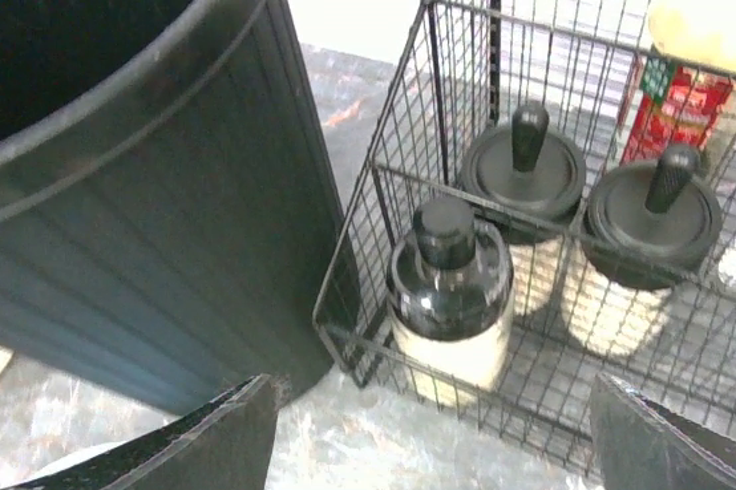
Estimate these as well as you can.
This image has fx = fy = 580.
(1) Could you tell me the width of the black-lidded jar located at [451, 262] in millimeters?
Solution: 59 mm
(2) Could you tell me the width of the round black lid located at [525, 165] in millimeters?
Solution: 58 mm
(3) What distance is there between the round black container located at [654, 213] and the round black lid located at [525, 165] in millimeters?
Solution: 64 mm
